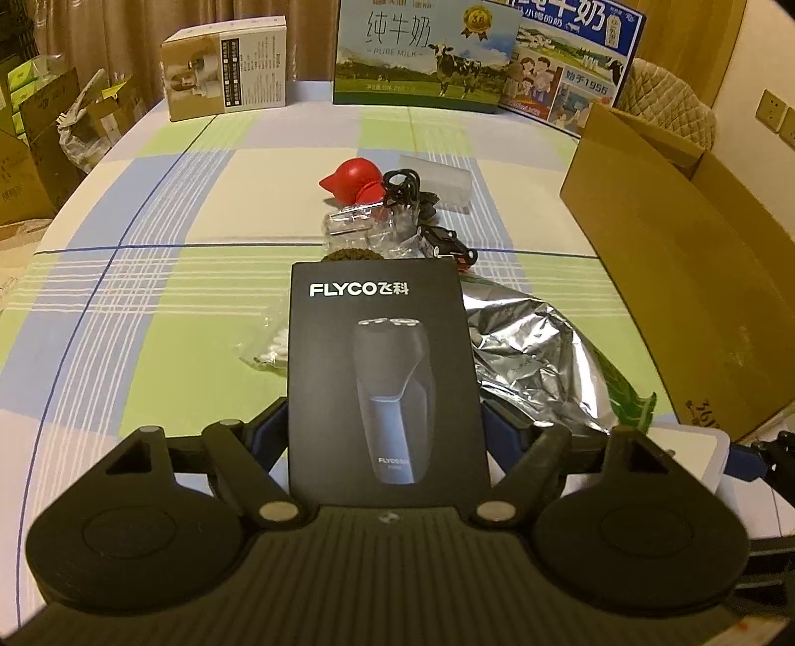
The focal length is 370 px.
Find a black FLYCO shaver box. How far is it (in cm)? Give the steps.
Location: (385, 404)
Edges: (288, 385), (476, 383)
Span in pixels = √((476 − 288)² + (385 − 383)²) = 188 px
Actual span ≈ 6.9 cm
Depth = focal length × actual span / span in pixels = 370 × 6.9 / 188 = 13.6 cm
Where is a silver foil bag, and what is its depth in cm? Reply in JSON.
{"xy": [534, 360], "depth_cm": 20.5}
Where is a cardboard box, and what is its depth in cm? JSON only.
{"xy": [696, 259], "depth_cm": 19.8}
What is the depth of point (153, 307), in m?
0.23
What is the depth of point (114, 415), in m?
0.18
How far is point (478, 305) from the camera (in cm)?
22.0
